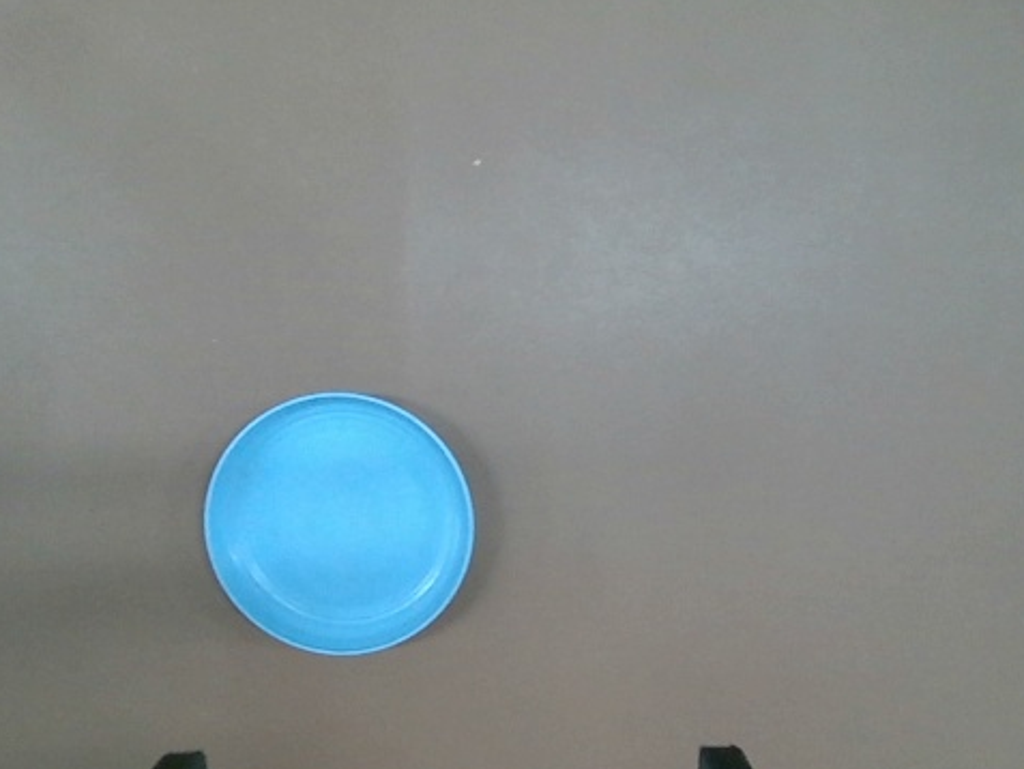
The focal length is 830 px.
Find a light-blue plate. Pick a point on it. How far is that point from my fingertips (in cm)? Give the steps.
Where the fingertips would meet: pixel (454, 763), depth ~ 16.4 cm
Light-blue plate: pixel (340, 523), depth ~ 62.6 cm
Forward = object depth - fingertip depth = 62.6 - 16.4 = 46.2 cm
Right of the fingertips ~ -11.7 cm
Down from the fingertips ~ -1.3 cm
Straight-line distance = sqrt(forward**2 + right**2 + down**2) = sqrt(46.2**2 + (-11.7)**2 + (-1.3)**2) = 47.7 cm
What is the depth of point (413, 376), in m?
0.620
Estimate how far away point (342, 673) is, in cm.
65.1
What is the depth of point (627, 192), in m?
0.604
